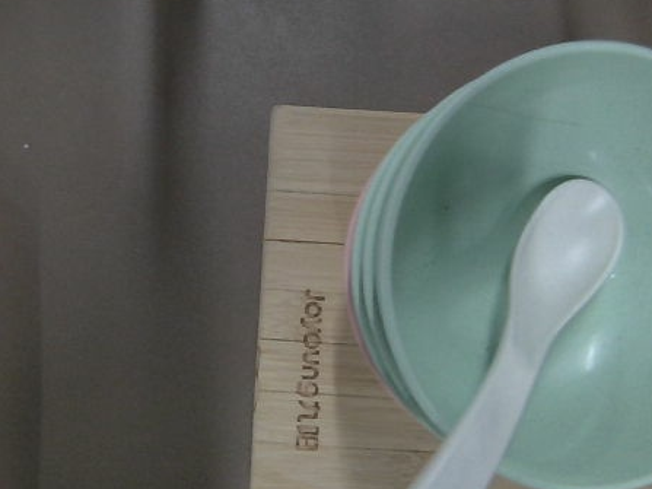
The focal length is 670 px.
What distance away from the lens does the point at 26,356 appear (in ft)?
0.992

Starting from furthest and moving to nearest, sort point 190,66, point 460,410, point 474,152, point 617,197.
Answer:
1. point 190,66
2. point 617,197
3. point 474,152
4. point 460,410

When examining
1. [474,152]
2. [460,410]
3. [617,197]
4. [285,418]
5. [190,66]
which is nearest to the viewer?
[460,410]

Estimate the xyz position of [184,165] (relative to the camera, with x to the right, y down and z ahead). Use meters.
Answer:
(-0.067, -0.037, 0.315)

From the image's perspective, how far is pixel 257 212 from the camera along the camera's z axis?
0.315 m

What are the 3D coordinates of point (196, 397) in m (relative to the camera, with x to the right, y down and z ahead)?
(-0.059, 0.070, 0.304)

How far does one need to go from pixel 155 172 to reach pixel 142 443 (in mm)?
124

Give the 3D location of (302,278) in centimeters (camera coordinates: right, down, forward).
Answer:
(-1.0, 1.5, 30.0)

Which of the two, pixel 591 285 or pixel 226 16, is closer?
pixel 591 285

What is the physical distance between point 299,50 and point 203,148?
2.61 inches

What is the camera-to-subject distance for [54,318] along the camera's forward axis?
305mm

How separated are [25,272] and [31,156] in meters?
0.055

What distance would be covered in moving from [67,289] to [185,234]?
0.199 feet

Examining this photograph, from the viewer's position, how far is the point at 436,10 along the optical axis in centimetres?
33.1

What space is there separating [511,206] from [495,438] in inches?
3.61

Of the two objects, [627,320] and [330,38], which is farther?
[330,38]

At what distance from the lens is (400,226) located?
22.7 cm

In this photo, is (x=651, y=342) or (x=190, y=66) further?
(x=190, y=66)

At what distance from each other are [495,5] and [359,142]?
100mm

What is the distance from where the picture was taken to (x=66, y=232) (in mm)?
309

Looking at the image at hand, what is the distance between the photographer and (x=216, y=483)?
300 mm

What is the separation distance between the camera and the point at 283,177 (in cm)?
30.2

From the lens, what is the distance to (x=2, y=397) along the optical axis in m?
0.300
